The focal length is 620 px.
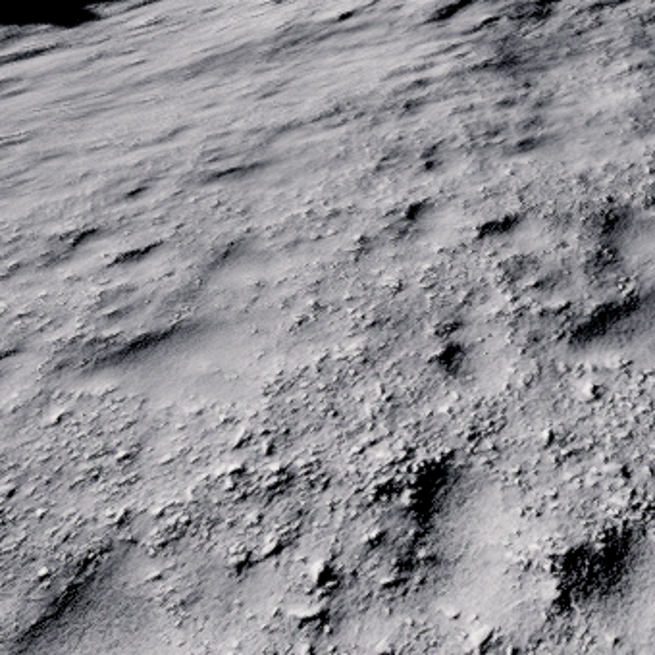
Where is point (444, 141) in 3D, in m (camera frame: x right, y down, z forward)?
(1.70, -2.68, 8.95)

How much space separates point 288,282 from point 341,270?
1.85ft

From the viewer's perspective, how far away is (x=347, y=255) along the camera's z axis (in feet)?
21.6

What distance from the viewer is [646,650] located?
9.50 ft

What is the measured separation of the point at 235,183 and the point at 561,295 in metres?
4.95

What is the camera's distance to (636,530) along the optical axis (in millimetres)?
3426

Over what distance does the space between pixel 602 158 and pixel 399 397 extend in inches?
197

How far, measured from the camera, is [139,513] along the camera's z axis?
4.05m

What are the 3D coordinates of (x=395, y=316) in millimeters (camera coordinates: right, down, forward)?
(624, -91, 5527)

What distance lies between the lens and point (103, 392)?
5.20 meters

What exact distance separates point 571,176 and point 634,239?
168 centimetres

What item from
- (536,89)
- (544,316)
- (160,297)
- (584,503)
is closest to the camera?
(584,503)

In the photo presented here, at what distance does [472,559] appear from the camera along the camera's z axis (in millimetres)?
3419

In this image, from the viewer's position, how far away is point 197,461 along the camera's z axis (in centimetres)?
437

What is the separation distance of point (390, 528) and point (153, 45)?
57.8ft

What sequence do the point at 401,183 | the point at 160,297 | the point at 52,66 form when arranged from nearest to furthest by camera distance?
the point at 160,297 → the point at 401,183 → the point at 52,66

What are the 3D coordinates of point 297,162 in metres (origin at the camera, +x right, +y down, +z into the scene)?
(-0.41, -2.38, 9.02)

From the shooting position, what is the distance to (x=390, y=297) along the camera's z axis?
5808 millimetres

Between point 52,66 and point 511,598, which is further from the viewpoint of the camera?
point 52,66

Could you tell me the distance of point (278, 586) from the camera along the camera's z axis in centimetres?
346

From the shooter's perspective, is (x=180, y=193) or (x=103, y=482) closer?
(x=103, y=482)

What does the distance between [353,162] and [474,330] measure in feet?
14.2

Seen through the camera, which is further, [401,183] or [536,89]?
[536,89]
